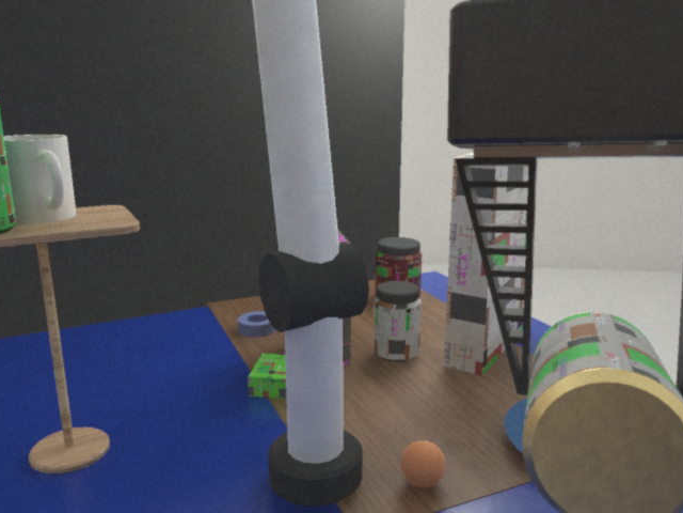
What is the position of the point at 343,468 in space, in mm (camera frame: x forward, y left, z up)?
(568, -1, -193)

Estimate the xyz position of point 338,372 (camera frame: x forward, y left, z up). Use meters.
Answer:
(0.564, 0.002, -0.105)

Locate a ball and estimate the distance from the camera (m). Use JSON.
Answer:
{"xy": [423, 464], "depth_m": 0.575}

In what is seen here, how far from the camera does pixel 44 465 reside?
623mm

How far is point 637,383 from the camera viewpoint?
23.2 cm

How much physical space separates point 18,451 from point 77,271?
0.519m

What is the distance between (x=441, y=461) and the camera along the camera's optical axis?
1.909 ft

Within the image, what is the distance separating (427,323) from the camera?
99.4cm

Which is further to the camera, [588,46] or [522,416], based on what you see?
[522,416]

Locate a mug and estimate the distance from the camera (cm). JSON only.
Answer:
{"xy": [36, 177], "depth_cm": 57.3}

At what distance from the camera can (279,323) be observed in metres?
0.537

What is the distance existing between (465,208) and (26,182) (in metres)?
0.484

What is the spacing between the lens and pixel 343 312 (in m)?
0.544

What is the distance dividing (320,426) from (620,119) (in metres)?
0.397

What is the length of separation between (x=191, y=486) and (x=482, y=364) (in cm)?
39.8

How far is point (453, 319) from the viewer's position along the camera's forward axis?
819mm

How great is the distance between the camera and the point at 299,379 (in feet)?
1.821

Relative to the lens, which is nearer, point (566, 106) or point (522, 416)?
point (566, 106)

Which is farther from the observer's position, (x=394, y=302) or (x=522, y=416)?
(x=394, y=302)
